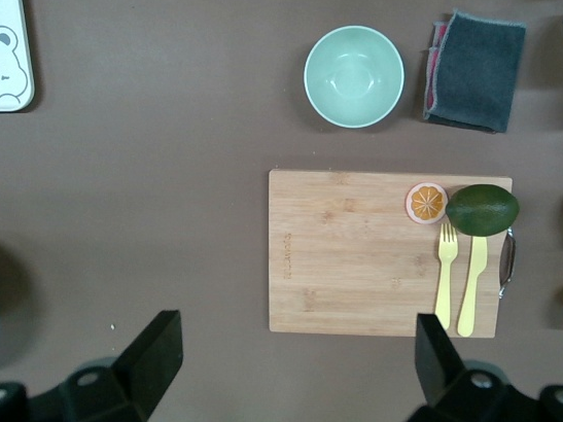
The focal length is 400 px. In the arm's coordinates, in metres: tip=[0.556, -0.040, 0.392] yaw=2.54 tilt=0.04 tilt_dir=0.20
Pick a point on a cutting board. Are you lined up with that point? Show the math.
Cutting board: at (388, 253)
Spot straight below the gripper: (325, 181)
Error right in the picture ≈ 0.087 m
Error up in the picture ≈ -0.104 m
Picture right, in the arm's axes = (cos(yaw), sin(yaw)) = (cos(2.54), sin(2.54)) = (-0.824, 0.566)
Picture up, in the arm's axes = (-sin(yaw), cos(yaw)) = (-0.566, -0.824)
Move = error right × picture right + error up × picture up = 0.087 × (-0.824, 0.566) + (-0.104) × (-0.566, -0.824) = (-0.013, 0.135) m
Goal = tip + move = (0.556, -0.040) + (-0.013, 0.135) = (0.543, 0.095) m
Length of the move = √((-0.013)² + 0.135²) = 0.136 m
Lined up (within 0.02 m)? 0.136 ≥ 0.02, so no
